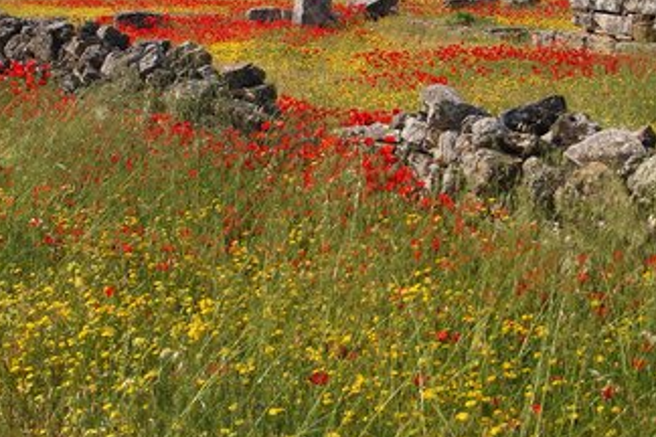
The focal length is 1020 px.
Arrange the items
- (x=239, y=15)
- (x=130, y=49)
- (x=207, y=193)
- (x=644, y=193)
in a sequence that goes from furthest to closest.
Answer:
(x=239, y=15), (x=130, y=49), (x=207, y=193), (x=644, y=193)

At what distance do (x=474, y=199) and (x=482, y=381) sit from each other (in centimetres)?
244

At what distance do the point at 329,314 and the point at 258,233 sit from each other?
1.96 metres

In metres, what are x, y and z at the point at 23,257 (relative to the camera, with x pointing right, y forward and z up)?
(-1.96, 6.55, -0.25)

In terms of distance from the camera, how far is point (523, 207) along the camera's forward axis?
21.1 feet

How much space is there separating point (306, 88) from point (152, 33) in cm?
852

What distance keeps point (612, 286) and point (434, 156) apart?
3084 millimetres

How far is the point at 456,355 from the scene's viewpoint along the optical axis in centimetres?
493

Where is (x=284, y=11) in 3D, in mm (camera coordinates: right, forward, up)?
(-1099, 25344, 5235)

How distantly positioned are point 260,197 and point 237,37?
14707 millimetres

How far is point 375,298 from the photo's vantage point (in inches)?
211

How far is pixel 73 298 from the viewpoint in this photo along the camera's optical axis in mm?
5649

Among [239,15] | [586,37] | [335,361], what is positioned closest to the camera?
[335,361]

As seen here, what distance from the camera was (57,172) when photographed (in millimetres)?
8104

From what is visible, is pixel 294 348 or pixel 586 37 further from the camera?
pixel 586 37

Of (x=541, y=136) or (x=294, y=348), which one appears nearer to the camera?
(x=294, y=348)

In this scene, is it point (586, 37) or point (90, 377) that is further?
point (586, 37)

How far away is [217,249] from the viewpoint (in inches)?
249

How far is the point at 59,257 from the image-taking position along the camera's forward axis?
659cm

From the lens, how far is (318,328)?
514 centimetres

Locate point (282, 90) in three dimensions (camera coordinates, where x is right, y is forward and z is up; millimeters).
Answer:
(-684, 15139, 1928)

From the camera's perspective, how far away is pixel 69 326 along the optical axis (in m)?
5.27

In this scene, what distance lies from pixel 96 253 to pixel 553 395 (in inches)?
114
